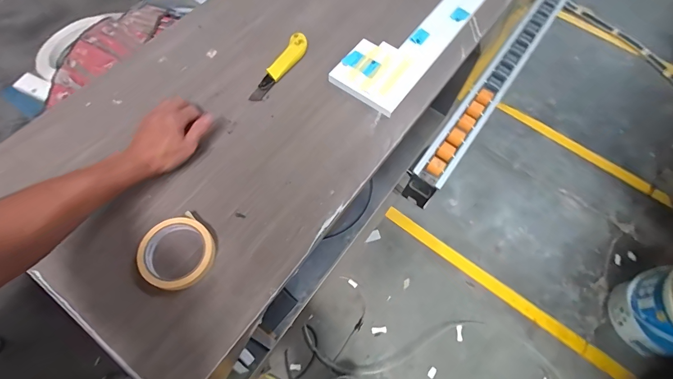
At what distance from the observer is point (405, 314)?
4.421 feet

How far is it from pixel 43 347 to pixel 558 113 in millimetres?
2453

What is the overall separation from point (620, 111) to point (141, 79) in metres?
2.12

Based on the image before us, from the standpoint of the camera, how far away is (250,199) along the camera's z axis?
1.785 feet

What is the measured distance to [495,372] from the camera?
49.75 inches

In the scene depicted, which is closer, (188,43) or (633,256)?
(188,43)

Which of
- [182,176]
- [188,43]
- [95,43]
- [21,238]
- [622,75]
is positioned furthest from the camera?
[622,75]

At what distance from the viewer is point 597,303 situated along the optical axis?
1409mm

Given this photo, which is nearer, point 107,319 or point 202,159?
point 107,319

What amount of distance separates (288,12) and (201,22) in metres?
0.18

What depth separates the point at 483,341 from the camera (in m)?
1.31

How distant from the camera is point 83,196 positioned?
408mm

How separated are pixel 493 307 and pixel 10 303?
1753 millimetres

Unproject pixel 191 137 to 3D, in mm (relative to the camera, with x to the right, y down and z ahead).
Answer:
(-219, -79, 527)

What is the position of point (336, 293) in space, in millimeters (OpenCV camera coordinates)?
(-1, 413, 1378)

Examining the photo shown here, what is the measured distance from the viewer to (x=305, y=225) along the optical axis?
20.82 inches

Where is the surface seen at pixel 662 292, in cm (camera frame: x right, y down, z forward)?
(110.1, 34.6, 117.5)

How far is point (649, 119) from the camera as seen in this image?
1718mm

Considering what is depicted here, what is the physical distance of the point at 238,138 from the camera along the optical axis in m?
0.59

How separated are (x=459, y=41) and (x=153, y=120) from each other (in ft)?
1.89

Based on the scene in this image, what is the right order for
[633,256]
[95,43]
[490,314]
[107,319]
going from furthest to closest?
[633,256]
[490,314]
[95,43]
[107,319]

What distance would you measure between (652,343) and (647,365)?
0.801ft

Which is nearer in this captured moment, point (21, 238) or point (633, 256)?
point (21, 238)
